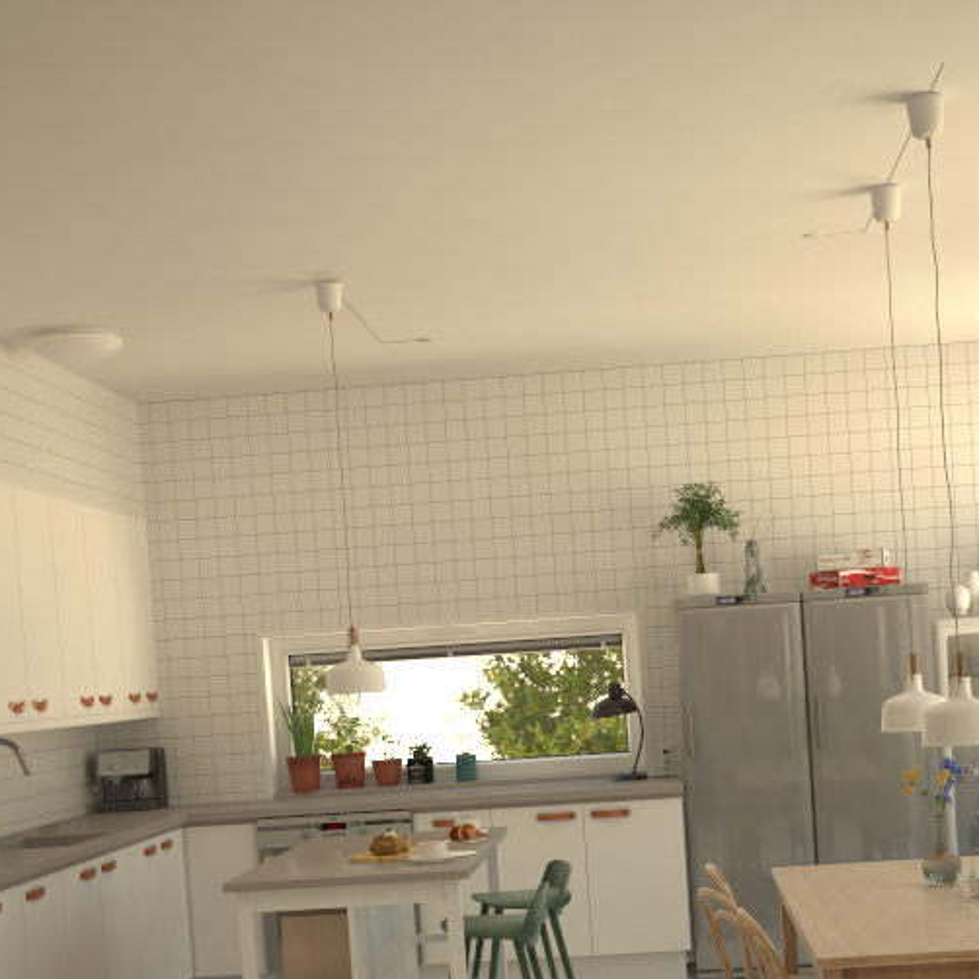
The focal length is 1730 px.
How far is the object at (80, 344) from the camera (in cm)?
672.1
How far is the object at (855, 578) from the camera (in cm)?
800.3
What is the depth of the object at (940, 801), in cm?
522.8
